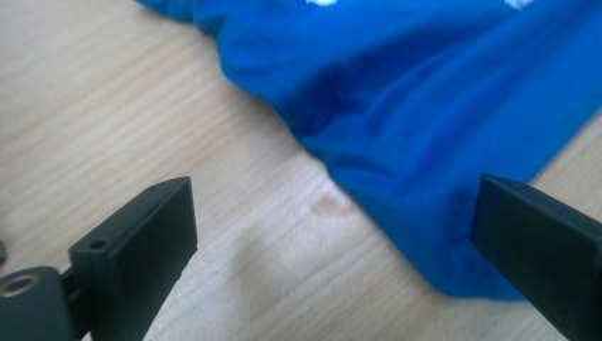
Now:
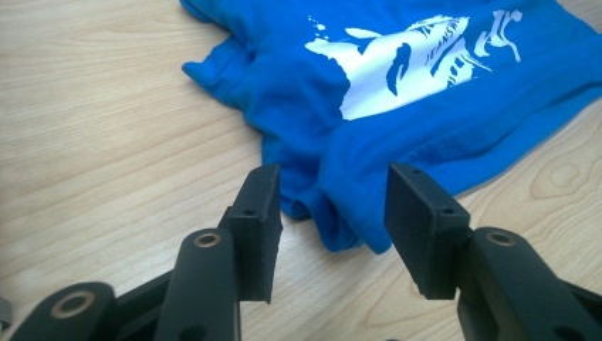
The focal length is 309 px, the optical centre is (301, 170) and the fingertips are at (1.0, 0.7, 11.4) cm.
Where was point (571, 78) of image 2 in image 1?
out of view
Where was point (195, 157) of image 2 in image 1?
[154, 80]
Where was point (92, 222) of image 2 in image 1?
[64, 159]
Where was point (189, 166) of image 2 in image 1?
[150, 90]
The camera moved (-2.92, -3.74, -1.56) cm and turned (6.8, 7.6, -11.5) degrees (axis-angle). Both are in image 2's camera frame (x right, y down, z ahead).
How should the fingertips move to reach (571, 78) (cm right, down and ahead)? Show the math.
Match in image 1: out of view, so can't triangulate
Estimated depth ≈ 22.3 cm
Right of the camera ≈ 19.7 cm
Down from the camera ≈ -6.7 cm
From the fingertips = (right, down, depth) − fingertips = (19.7, -6.7, 22.3) − (1.0, 0.7, 11.4) = (18.7, -7.4, 10.9) cm
Between the fingers? no
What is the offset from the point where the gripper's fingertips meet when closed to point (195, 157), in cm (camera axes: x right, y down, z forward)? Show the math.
Match in image 1: (154, 80)
Lens distortion: small
Corrected for the turn = (154, 80) rotated by (-6.8, -7.6, 11.5) degrees = (125, 81)
Parallax in y = 81 − 157 = -76 px
Pixels from centre = 81 − 170 = -89 px
Depth = (focal length × move down − pixels from centre × move ahead) / parallax = (309 × (-3.74) − (-89) × (-1.56)) / (-76) = (-1155.66 − 138.84) / (-76) = -1294.5 / (-76) = 17.0 cm
Right of the camera = (x − centre x) × depth / focal length = (195 − 301) × 17.0 / 309 = -5.8 cm
Down from the camera = (y − centre y) × depth / focal length = (157 − 170) × 17.0 / 309 = -0.7 cm
From the fingertips = (right, down, depth) − fingertips = (-5.8, -0.7, 17.0) − (1.0, 0.7, 11.4) = (-6.8, -1.4, 5.6) cm
Between the fingers? no
